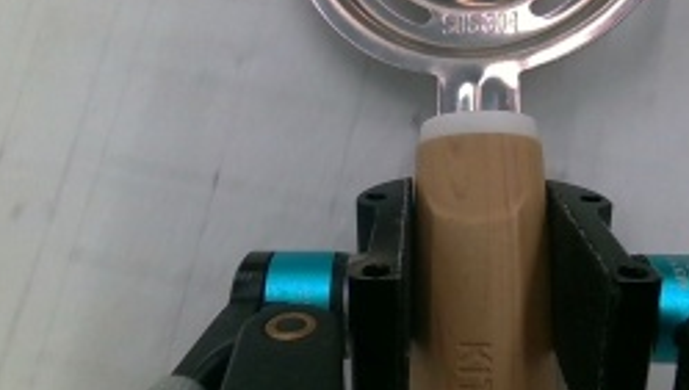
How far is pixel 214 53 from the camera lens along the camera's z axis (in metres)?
0.127

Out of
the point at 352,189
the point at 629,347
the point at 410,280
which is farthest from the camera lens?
the point at 352,189

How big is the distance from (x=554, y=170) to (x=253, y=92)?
0.061 m

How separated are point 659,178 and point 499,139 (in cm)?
4.6

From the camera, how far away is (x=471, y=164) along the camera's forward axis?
8.2cm

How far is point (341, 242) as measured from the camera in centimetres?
11.5

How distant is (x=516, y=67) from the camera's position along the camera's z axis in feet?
0.302

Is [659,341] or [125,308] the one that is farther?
[125,308]

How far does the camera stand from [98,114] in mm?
128

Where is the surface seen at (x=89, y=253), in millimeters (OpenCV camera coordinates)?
(-48, 11, 122)

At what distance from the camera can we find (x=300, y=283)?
0.074m

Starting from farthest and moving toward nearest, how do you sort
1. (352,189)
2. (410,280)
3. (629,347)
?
(352,189) → (410,280) → (629,347)

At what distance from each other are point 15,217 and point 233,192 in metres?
0.044

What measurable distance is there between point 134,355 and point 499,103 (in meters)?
0.081

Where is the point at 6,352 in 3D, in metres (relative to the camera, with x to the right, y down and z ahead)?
(-0.063, 0.030, 0.121)

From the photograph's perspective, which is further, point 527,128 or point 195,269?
point 195,269

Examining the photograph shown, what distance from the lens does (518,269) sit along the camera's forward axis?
0.256 feet

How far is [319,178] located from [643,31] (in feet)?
0.232

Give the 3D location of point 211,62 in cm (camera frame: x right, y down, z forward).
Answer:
(-2.6, -2.7, 12.7)

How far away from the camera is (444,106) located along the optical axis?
9.4 cm

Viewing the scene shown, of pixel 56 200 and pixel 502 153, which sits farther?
pixel 56 200

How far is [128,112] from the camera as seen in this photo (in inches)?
5.01

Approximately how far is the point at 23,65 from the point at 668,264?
0.420 ft
